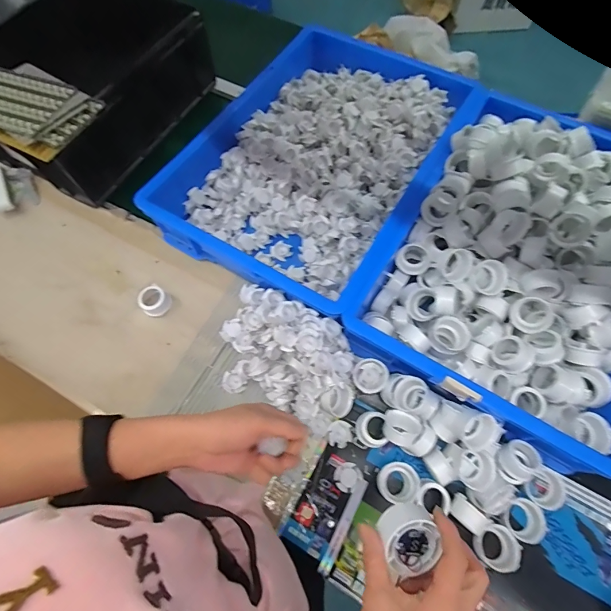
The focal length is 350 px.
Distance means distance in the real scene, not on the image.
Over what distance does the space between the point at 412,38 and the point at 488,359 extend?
4.354ft

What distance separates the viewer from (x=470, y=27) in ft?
6.775

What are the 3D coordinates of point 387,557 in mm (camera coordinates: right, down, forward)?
(71, 216, 303)

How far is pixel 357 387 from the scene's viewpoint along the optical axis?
57.1cm

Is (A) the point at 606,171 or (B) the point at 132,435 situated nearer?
(B) the point at 132,435

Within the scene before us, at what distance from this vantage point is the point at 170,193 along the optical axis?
0.654 m

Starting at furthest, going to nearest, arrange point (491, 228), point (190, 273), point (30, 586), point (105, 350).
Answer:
1. point (190, 273)
2. point (105, 350)
3. point (491, 228)
4. point (30, 586)

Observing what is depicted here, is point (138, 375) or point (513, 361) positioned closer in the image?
point (513, 361)

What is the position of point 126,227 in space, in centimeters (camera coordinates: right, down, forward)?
(-37.4, -16.2, 73.7)

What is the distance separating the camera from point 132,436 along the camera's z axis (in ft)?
1.044

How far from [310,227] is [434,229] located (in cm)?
22.4

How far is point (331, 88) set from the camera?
2.526 feet

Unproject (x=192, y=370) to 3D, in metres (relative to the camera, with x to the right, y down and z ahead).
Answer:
(-0.196, 0.112, 0.611)

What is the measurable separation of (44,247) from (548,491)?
1.006 meters

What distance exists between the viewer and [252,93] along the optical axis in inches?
28.52

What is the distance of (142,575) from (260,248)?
560mm

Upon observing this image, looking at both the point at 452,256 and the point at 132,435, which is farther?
the point at 452,256

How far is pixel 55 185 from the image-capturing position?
0.759 metres

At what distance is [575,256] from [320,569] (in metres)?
0.631

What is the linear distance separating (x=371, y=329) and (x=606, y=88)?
0.687 m

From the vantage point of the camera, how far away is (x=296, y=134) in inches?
28.52

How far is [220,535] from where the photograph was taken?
36.7 cm

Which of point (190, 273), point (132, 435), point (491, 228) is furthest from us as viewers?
point (190, 273)
